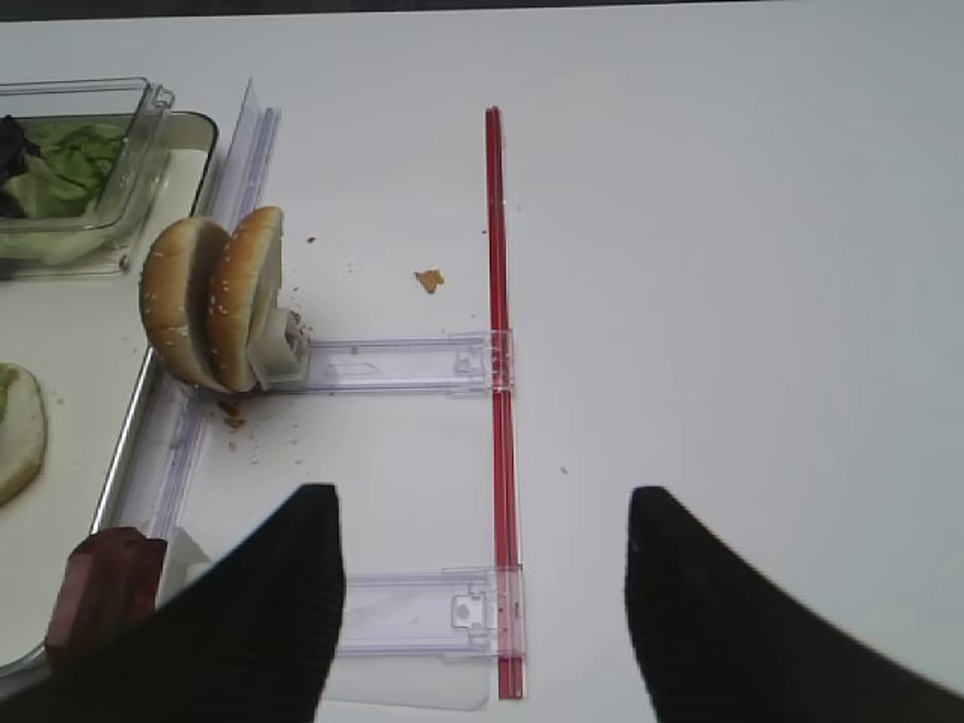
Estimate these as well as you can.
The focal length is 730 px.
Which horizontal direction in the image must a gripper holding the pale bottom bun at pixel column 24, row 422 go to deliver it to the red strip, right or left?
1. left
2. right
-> 2
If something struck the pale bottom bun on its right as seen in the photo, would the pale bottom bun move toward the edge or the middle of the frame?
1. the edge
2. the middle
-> 1
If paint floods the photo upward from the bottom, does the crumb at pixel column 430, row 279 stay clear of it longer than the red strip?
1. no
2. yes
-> 2
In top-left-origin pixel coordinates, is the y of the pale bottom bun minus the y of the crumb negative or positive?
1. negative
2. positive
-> 2
